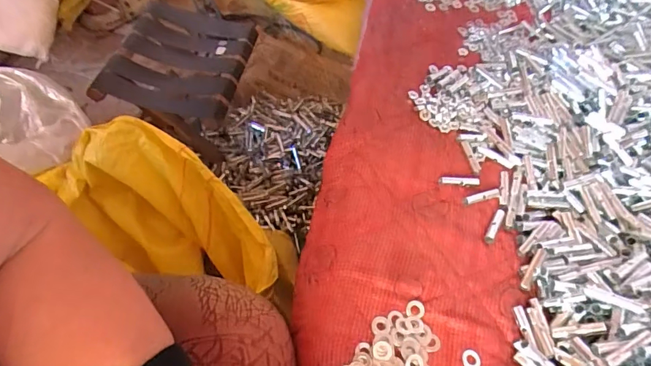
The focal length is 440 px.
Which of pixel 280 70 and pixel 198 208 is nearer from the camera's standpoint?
pixel 198 208

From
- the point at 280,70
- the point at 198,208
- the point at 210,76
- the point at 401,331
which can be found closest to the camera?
the point at 401,331

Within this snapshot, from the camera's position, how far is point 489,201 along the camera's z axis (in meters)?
0.47

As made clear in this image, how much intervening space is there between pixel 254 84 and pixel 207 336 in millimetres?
832

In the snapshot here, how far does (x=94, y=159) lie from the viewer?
0.50 m

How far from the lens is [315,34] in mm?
1232

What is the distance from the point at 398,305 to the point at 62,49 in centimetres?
94.9

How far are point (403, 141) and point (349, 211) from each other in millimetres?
111

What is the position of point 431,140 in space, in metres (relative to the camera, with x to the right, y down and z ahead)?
(0.121, -0.049, 0.508)

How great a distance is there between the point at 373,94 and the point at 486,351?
0.31 metres

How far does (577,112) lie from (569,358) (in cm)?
29.6

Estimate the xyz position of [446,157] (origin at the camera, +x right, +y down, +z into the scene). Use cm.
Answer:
(13.4, -2.8, 49.2)

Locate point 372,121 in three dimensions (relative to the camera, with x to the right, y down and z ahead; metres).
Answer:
(0.054, -0.071, 0.512)

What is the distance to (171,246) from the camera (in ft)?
1.88

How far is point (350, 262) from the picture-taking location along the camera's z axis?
399 millimetres

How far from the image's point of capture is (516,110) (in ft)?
1.76

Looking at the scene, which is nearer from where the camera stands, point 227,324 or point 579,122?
point 227,324

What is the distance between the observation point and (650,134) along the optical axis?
1.676 feet

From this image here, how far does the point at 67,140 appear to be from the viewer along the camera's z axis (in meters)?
0.63

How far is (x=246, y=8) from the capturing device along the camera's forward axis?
1.22 metres

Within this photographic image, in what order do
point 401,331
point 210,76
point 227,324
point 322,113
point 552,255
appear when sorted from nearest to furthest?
point 227,324 < point 401,331 < point 552,255 < point 210,76 < point 322,113

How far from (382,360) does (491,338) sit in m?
0.10

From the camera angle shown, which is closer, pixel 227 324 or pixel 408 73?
pixel 227 324
